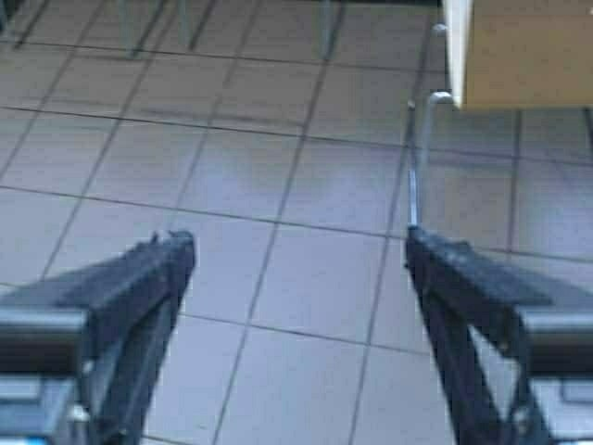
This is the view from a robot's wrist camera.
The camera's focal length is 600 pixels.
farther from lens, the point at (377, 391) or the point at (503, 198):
The point at (503, 198).
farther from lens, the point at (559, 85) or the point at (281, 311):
The point at (281, 311).
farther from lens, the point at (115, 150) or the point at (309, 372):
The point at (115, 150).
